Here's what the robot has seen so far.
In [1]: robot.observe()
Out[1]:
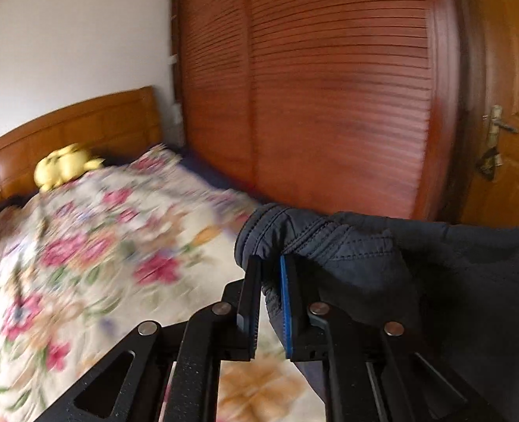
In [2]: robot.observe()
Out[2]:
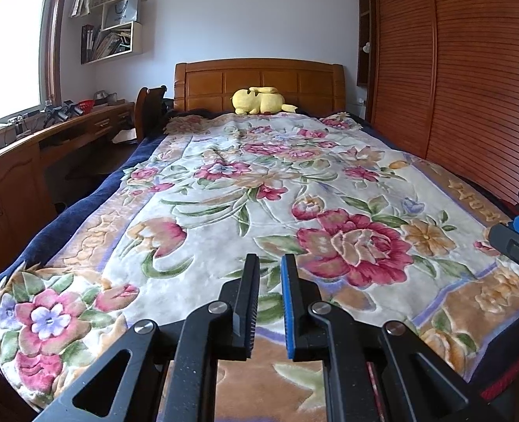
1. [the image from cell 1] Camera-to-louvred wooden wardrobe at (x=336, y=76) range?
0.566m
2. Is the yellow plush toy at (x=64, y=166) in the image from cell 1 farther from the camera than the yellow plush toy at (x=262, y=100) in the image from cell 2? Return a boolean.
false
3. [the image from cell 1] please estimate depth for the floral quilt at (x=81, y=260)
0.634m
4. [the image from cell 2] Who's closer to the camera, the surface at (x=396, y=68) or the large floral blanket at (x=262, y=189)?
the large floral blanket at (x=262, y=189)
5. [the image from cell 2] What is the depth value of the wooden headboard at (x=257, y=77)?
1.718m
